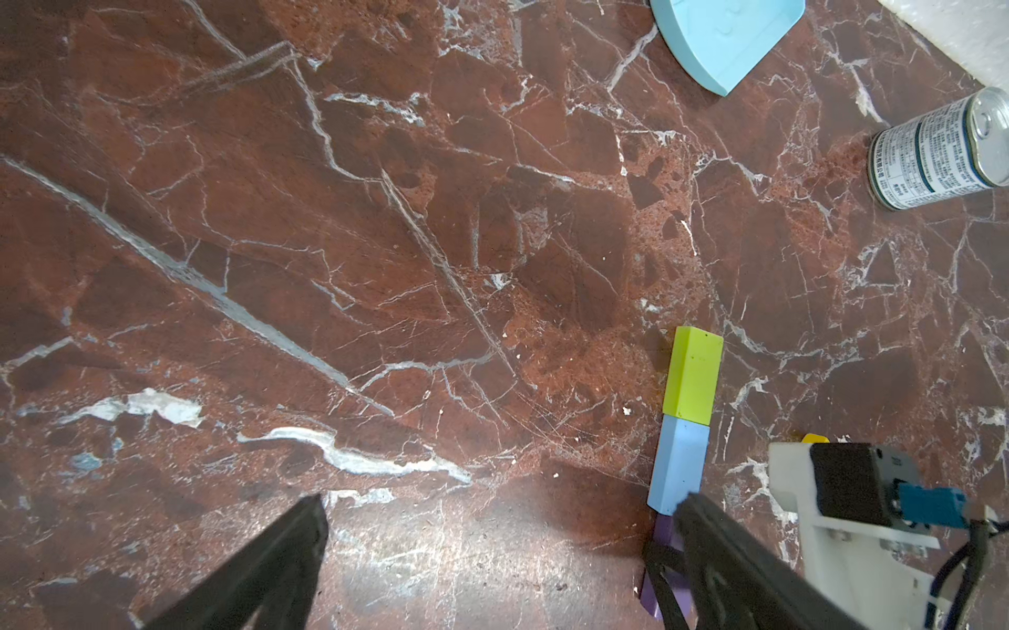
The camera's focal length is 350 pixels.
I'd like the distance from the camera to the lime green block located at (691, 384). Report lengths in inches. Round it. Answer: I'd say 10in.
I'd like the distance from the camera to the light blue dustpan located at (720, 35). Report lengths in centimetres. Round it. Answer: I'd estimate 28cm.
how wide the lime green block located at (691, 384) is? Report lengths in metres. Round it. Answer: About 0.03m across.
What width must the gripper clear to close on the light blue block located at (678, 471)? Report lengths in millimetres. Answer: About 33mm across.
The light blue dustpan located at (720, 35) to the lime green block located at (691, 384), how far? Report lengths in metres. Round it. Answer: Approximately 0.26m.
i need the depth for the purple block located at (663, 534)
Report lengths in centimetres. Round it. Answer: The camera is 24cm from the purple block located at (663, 534).
